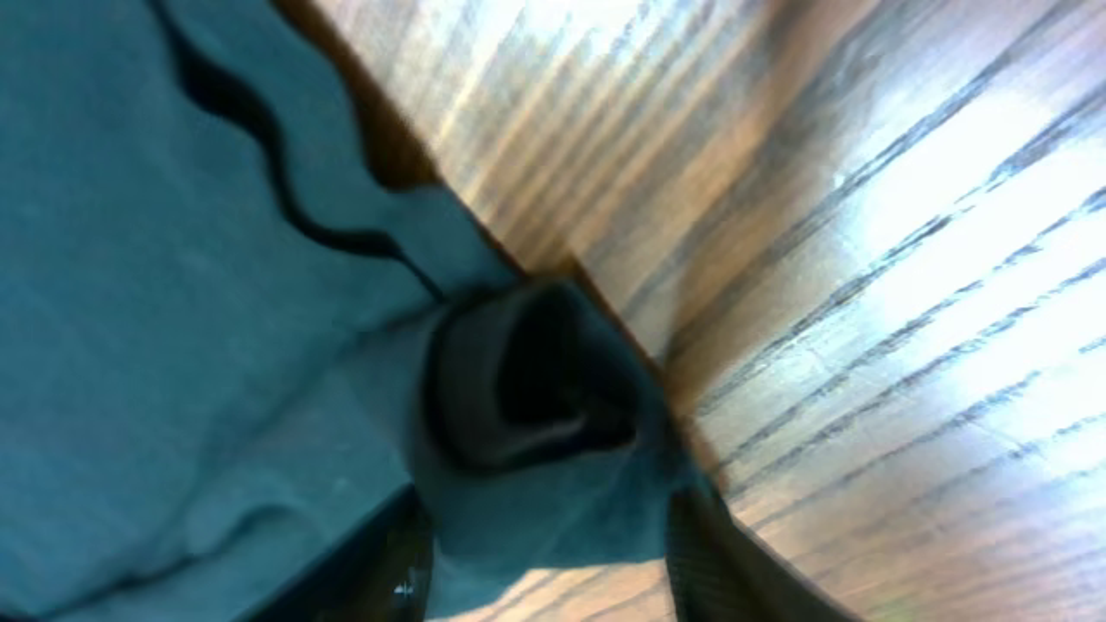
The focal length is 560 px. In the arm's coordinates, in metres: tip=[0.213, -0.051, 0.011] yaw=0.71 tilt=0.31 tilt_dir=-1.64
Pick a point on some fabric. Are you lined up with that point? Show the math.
Fabric: at (270, 317)
Spot straight below the gripper: (554, 485)
Offset right in the image ~ -0.058 m
Offset up in the image ~ 0.020 m
Image right, in the arm's axes = (cos(yaw), sin(yaw)) = (cos(0.71), sin(0.71)) = (0.758, 0.652)
Image up, in the arm's axes = (-sin(yaw), cos(yaw)) = (-0.652, 0.758)
Move = offset right * image right + offset up * image up = -0.058 * (0.758, 0.652) + 0.020 * (-0.652, 0.758) = (-0.057, -0.023) m
Goal = tip + move = (0.213, -0.051) + (-0.057, -0.023) = (0.156, -0.074) m
Distance to move = sqrt((-0.057)**2 + (-0.023)**2) = 0.061 m
Lined up (within 0.02 m)? 0.061 >= 0.02, so no
